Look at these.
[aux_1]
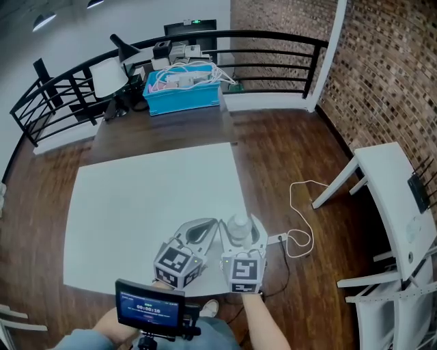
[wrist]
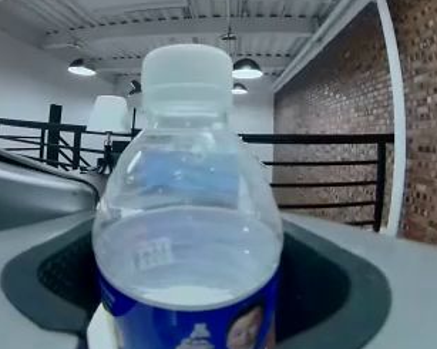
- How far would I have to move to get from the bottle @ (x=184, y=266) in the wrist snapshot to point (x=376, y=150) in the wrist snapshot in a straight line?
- 7.5 feet.
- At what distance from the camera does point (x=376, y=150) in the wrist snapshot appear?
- 6.0 feet.
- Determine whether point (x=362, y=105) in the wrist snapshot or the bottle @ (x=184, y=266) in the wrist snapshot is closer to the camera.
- The bottle @ (x=184, y=266) in the wrist snapshot.
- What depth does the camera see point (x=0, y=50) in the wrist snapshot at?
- 6.7 feet.
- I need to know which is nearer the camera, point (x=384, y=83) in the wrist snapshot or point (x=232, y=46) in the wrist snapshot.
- Point (x=384, y=83) in the wrist snapshot.
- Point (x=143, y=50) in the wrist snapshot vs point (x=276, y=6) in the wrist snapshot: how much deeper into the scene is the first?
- 5.0 feet.
